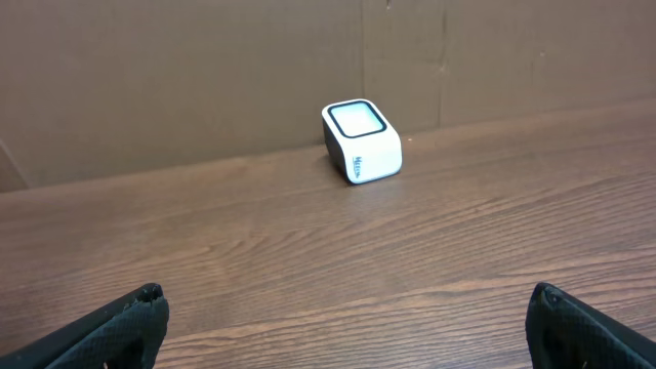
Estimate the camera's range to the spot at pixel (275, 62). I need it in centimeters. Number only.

55.9

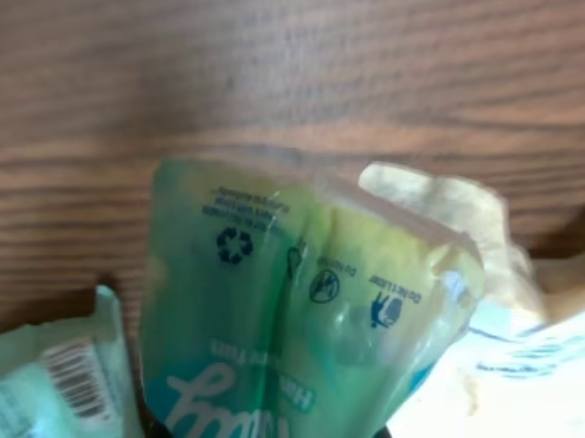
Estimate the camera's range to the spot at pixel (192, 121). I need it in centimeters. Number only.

18.6

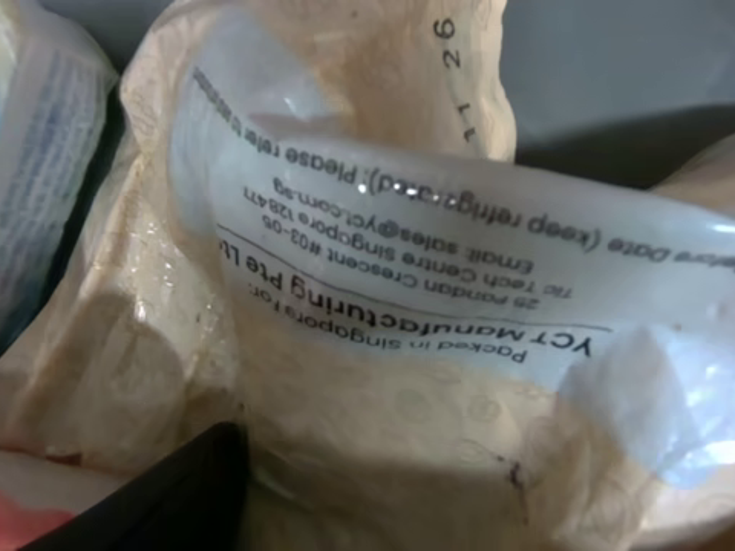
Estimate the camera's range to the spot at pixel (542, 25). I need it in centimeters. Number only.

9.0

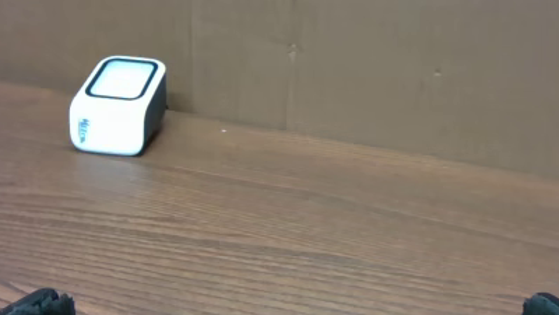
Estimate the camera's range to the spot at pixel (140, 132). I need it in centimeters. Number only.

54.7

